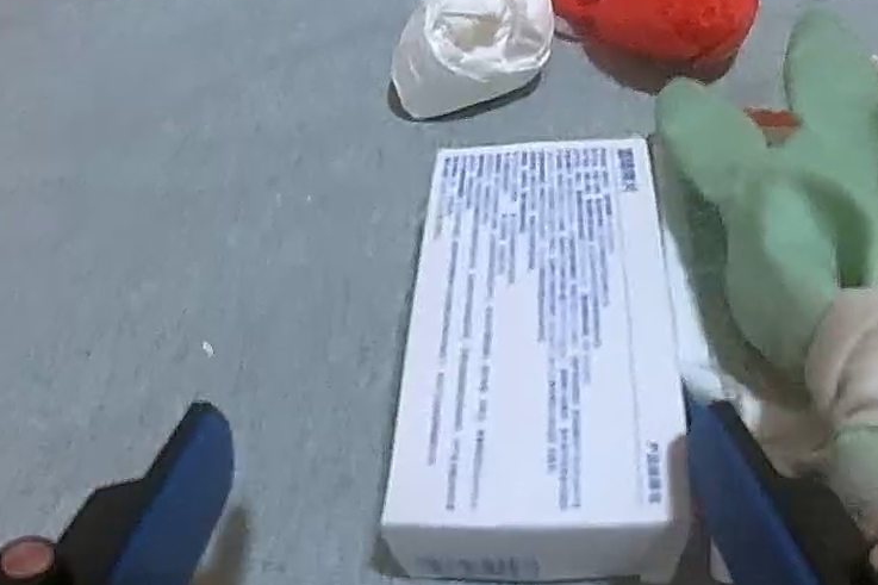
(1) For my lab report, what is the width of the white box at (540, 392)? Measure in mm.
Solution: 54
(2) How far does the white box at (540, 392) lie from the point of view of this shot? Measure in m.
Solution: 0.138
